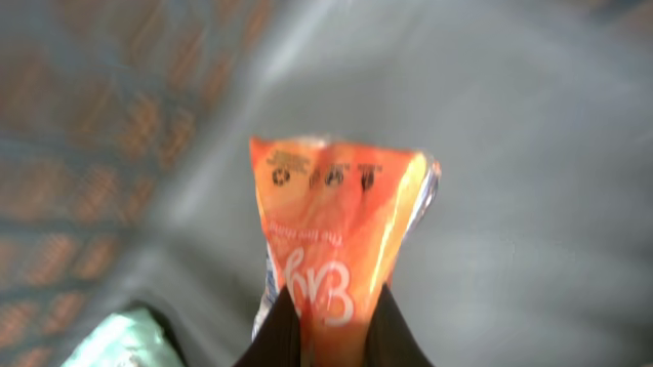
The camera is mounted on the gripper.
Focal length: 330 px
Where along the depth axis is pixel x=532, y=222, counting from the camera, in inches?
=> 6.3 inches
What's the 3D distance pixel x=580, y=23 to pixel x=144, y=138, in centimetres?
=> 21.1 centimetres
